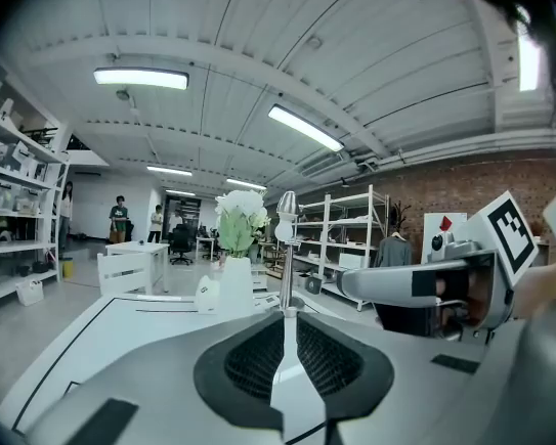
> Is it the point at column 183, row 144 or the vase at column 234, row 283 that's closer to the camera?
The vase at column 234, row 283.
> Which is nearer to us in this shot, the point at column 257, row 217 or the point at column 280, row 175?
The point at column 257, row 217.
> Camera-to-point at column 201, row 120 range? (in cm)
About 228 cm.
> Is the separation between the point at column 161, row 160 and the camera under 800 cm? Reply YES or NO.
YES.
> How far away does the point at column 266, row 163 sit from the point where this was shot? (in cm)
About 365 cm.
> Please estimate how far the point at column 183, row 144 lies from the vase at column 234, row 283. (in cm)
About 381 cm.
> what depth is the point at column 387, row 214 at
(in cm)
About 230 cm.
